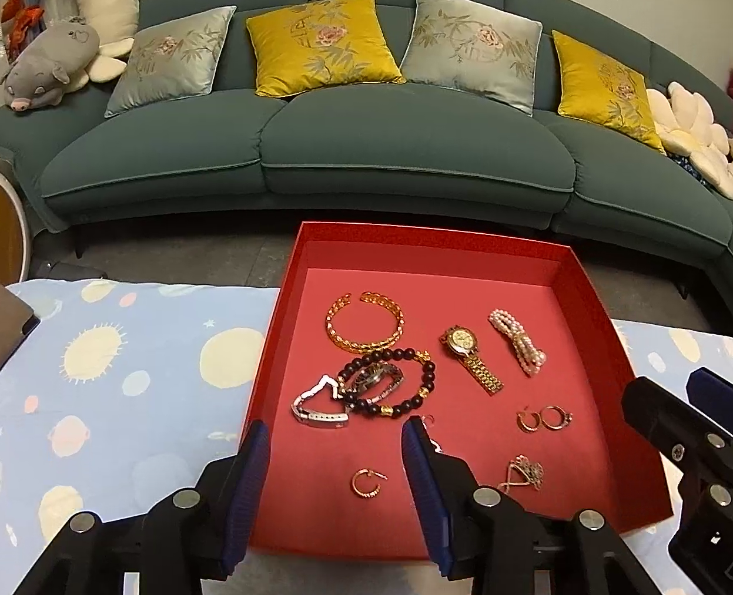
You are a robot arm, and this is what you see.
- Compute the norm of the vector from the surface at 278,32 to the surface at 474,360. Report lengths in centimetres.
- Roughly 110.4 cm.
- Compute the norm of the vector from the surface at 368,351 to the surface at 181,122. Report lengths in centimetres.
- Roughly 81.8 cm.
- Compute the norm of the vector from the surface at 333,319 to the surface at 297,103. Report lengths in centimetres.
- Roughly 73.6 cm.
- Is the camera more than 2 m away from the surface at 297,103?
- Nope.
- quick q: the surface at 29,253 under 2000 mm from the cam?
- Yep.
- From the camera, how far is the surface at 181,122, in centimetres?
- Roughly 74.3 cm.
